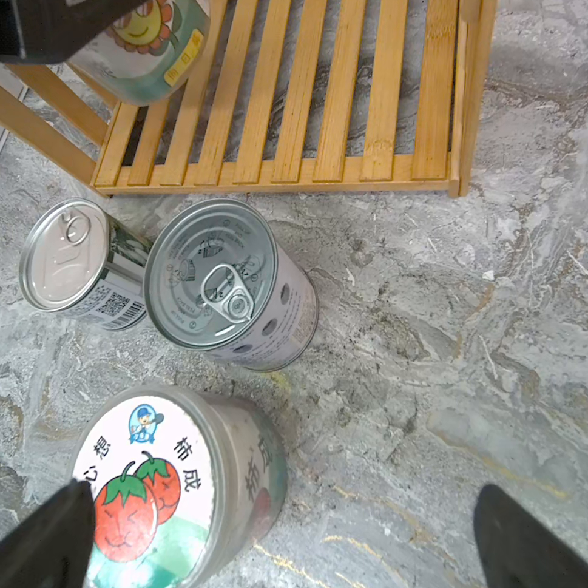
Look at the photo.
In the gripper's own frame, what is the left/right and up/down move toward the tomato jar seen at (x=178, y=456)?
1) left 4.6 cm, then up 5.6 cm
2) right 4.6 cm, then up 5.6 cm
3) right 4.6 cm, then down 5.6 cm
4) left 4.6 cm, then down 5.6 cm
4
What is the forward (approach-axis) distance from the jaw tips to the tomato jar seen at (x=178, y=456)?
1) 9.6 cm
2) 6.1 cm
2
